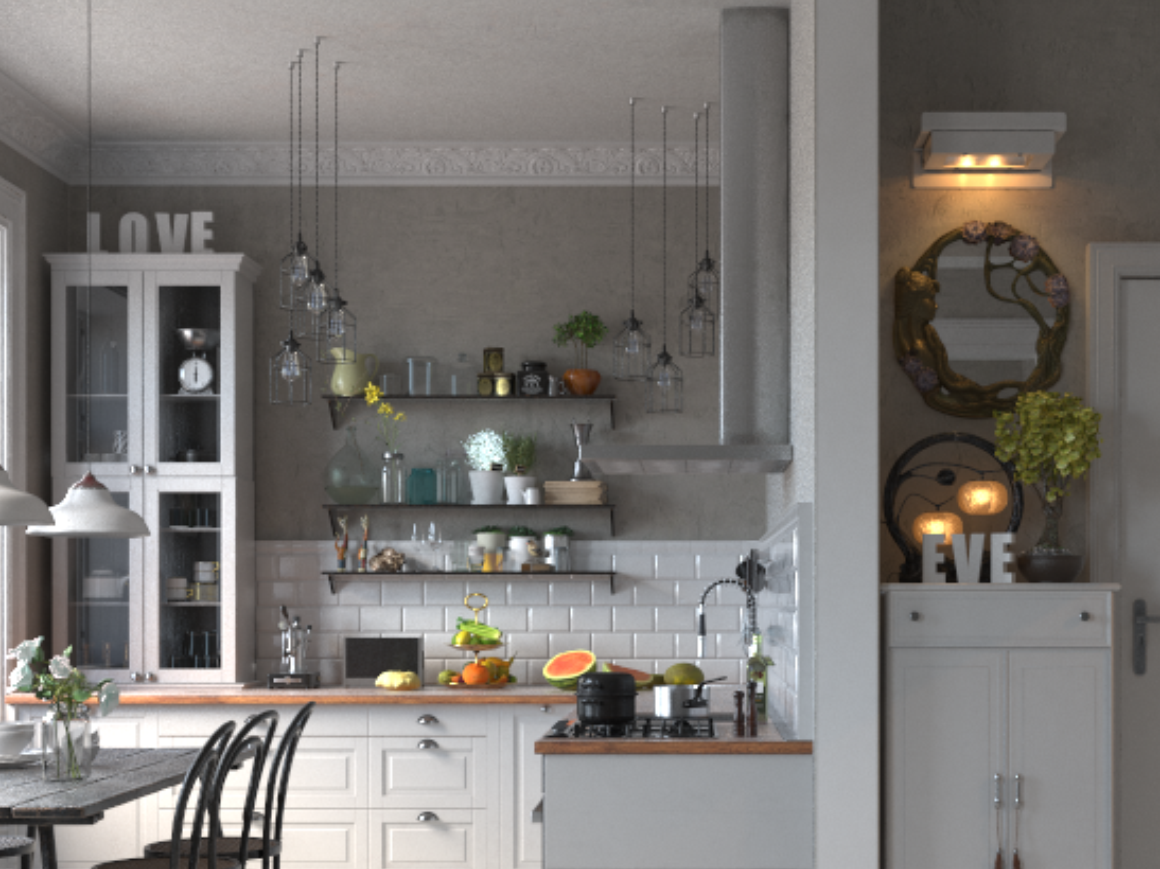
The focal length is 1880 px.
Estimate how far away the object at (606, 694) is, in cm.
545.2
